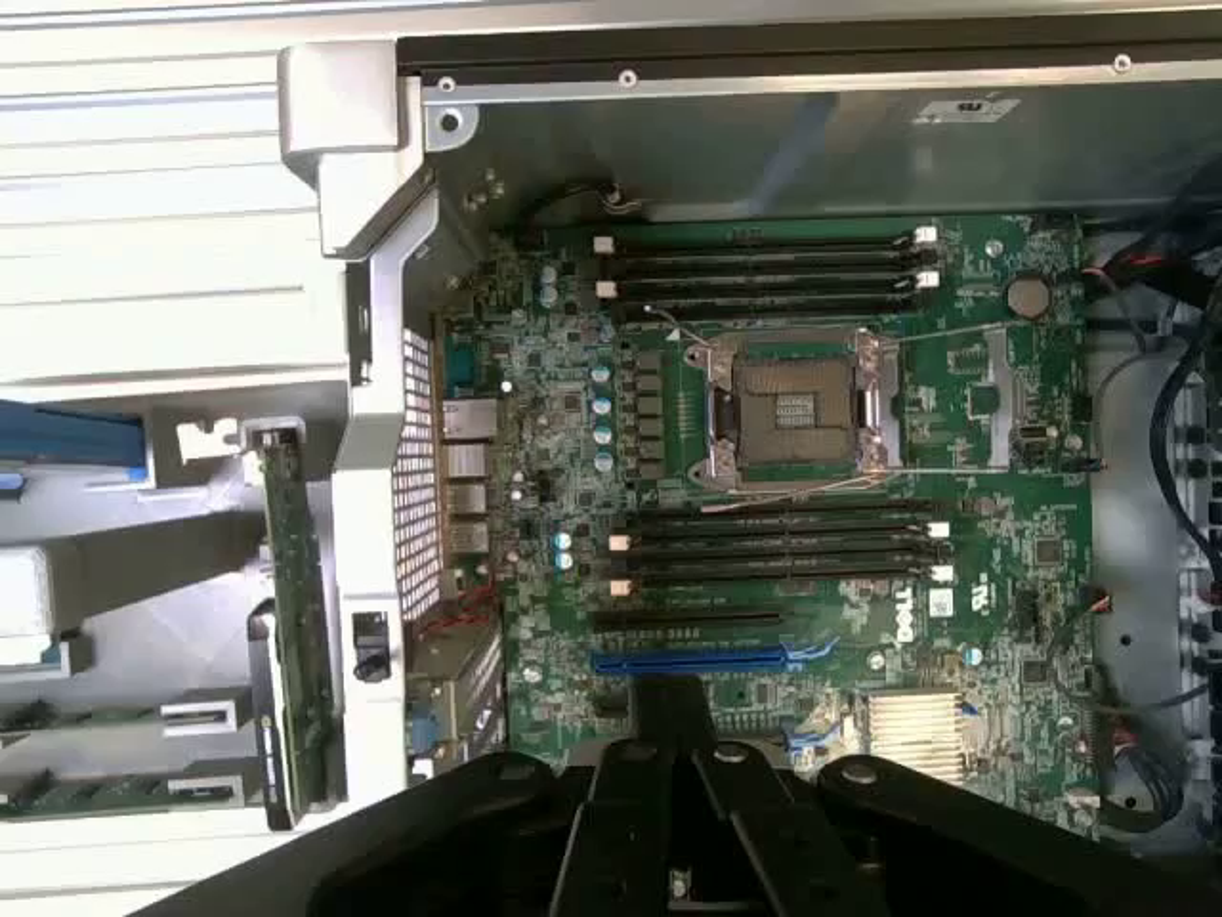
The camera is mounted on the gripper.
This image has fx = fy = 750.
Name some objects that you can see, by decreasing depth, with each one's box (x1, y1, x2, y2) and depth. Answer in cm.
1. green motherboard: [439, 216, 1098, 833]; 35.6 cm
2. silver heatsink: [867, 690, 964, 785]; 35.3 cm
3. blue plastic part: [590, 638, 838, 676]; 35.2 cm
4. blue plastic part: [445, 342, 475, 397]; 34.8 cm
5. blue plastic part: [0, 401, 145, 470]; 27.1 cm
6. blue plastic part: [411, 714, 439, 755]; 24.1 cm

